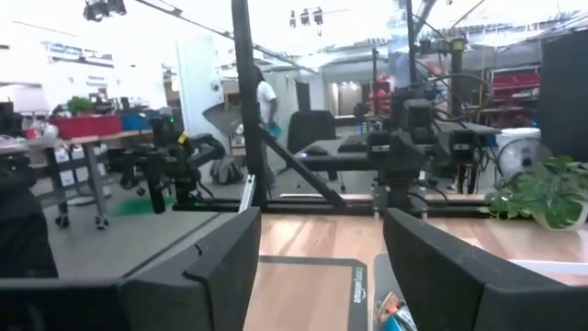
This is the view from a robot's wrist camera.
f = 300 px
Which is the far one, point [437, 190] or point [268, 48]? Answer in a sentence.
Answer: Between point [437, 190] and point [268, 48], the more distant from the lens is point [268, 48].
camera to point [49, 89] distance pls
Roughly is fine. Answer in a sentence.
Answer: The distance from the camera to point [49, 89] is 3.4 m.
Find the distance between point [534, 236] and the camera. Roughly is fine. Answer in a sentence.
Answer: The depth of point [534, 236] is 0.6 m.
